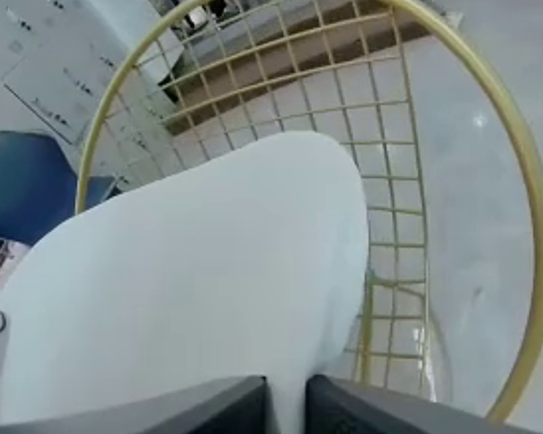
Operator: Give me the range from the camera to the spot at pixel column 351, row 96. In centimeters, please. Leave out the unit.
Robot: 131.3
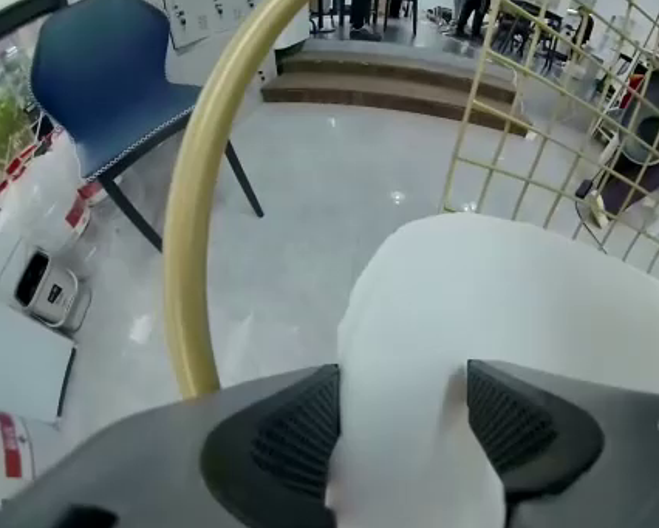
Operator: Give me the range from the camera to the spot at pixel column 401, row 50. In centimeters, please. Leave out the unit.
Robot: 135.1
